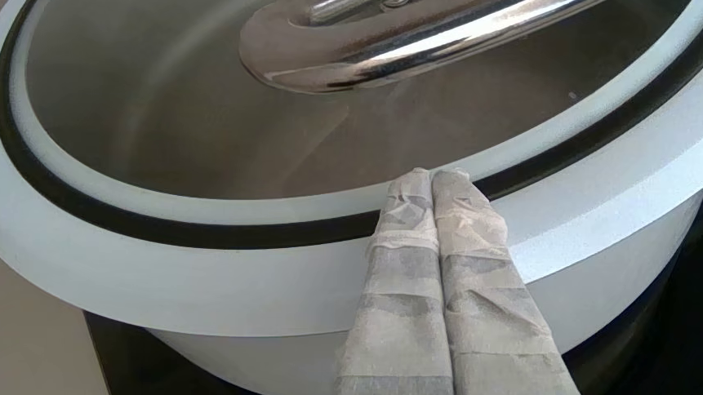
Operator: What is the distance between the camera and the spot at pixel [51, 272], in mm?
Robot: 156
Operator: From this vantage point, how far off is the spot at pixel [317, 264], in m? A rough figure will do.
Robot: 0.13
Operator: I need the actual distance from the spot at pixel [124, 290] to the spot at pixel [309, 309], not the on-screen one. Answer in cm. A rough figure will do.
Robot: 5
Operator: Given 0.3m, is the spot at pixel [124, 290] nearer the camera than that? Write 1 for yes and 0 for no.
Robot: 1
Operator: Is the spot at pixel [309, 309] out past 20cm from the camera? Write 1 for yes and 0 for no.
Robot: 0
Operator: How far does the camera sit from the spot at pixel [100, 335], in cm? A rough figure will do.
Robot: 27
